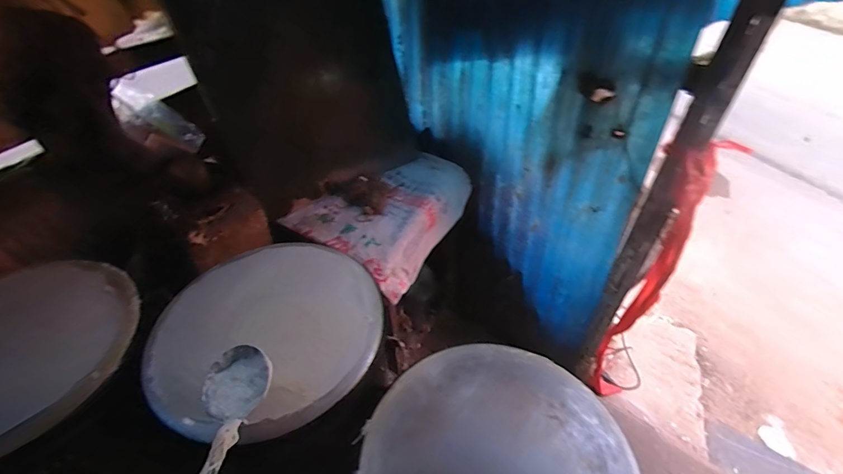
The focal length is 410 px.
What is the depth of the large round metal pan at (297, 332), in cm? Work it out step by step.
Edge pixels: (146, 342), (380, 342)
True span ≈ 39.2 cm
Span in pixels = 380 − 146 = 234 px
Distance from the camera = focal length × true span / span in pixels = 410 × 39.2 / 234 = 68.7 cm
